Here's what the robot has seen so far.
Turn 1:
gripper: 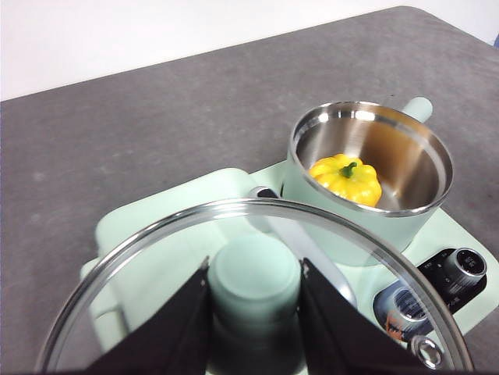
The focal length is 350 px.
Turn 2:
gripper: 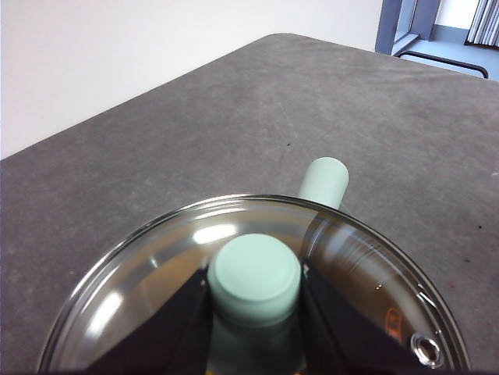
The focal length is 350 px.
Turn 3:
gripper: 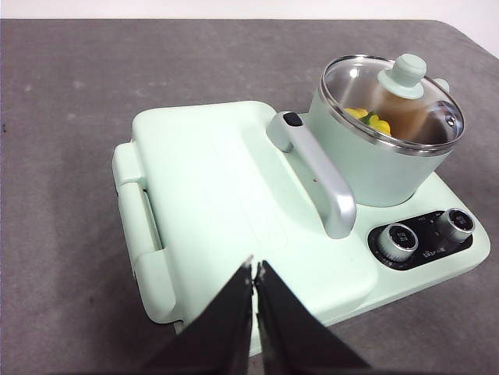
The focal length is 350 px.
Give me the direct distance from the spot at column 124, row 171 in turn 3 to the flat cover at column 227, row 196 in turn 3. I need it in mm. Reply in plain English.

The distance is about 99 mm.

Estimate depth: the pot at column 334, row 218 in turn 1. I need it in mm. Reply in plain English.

It's about 171 mm away.

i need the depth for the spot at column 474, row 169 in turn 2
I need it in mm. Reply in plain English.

446 mm or so.

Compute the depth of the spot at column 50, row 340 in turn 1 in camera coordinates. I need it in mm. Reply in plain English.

132 mm.

